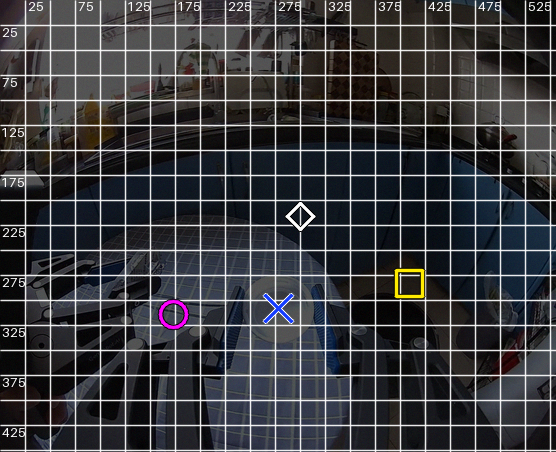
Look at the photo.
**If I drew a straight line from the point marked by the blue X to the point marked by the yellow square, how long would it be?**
125.7 cm.

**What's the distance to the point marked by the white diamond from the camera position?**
68.6 cm.

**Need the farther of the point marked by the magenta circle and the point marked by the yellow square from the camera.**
The point marked by the yellow square.

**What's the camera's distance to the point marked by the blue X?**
12.3 cm.

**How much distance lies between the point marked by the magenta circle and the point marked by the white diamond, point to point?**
50.2 cm.

